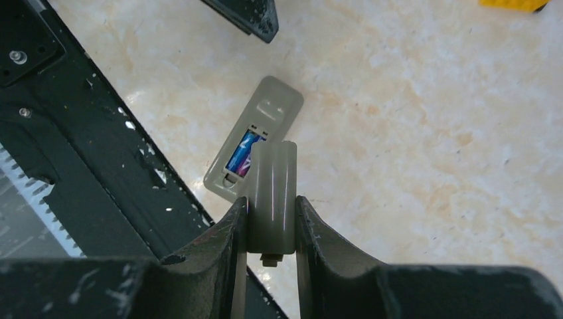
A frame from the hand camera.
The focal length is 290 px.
> How far back from the lens is the spot at pixel (350, 161)?
313 mm from the camera.
> Estimate, in the real 3D scene, the distance from the spot at pixel (287, 173) to the spot at pixel (411, 238).
About 239 mm apart.
> Is the spot at pixel (436, 132) or the spot at pixel (287, 173) the nearer one?
I'd say the spot at pixel (287, 173).
> Need depth of the spot at pixel (69, 30) from the camera.
I'd estimate 295 mm.
> Report the depth value at the spot at pixel (70, 246).
About 284 mm from the camera.
> What's the camera depth reading for the spot at pixel (411, 238)?
The camera is 316 mm from the spot at pixel (411, 238).
> From this vantage point, how far off is the spot at pixel (282, 74)?
Its depth is about 309 mm.
